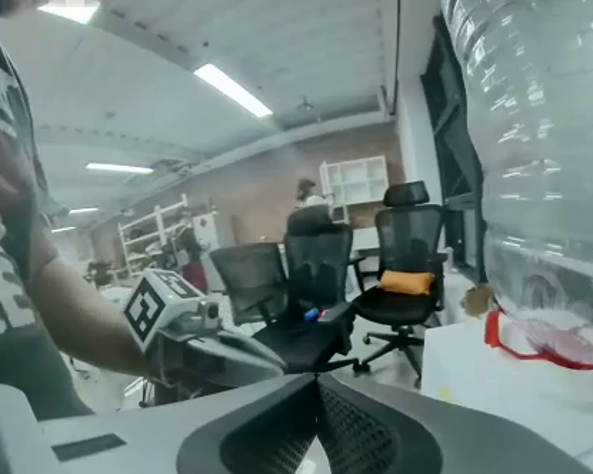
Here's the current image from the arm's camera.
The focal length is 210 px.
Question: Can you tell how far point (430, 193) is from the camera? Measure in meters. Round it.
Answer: Roughly 2.1 meters.

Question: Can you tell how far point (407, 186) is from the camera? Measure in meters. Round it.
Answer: Roughly 1.4 meters.

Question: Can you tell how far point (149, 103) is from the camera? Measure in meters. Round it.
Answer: Roughly 2.2 meters.

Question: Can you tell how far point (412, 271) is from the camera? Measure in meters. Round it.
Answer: Roughly 1.4 meters.

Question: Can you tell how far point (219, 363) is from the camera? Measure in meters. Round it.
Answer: Roughly 0.2 meters.

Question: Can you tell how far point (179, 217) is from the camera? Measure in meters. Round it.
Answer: Roughly 4.2 meters.

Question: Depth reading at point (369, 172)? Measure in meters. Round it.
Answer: Around 3.2 meters.

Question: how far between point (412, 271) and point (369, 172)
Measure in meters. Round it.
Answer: It's about 2.2 meters.

